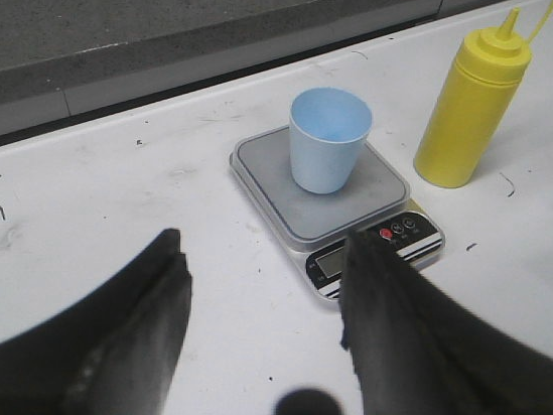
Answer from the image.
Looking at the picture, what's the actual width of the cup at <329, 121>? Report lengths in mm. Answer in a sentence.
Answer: From the image, the width of the cup at <329, 121> is estimated at 65 mm.
